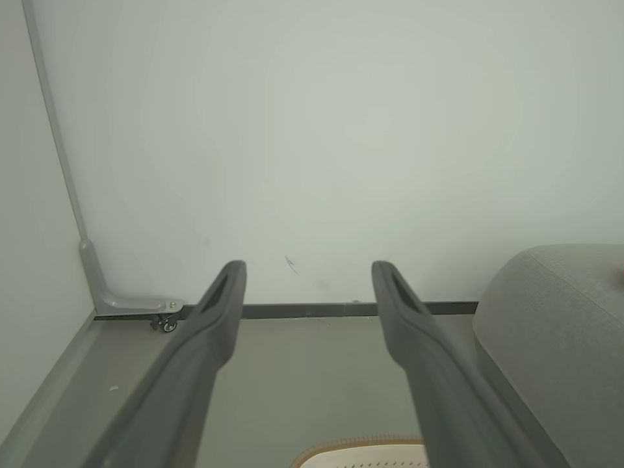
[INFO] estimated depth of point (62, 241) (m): 0.654
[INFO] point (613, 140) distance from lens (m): 0.755
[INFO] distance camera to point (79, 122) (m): 0.659
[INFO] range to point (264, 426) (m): 0.604
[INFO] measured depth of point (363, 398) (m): 0.676
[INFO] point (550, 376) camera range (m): 0.500
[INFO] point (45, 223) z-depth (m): 0.606
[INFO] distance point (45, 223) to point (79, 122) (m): 0.223
